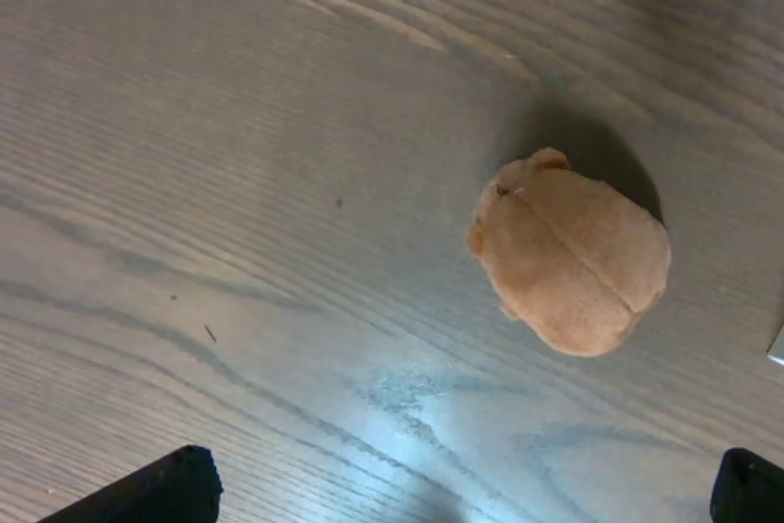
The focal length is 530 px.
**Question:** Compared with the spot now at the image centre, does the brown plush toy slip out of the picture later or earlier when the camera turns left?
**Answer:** earlier

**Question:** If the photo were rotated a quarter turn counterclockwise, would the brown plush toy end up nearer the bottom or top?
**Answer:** top

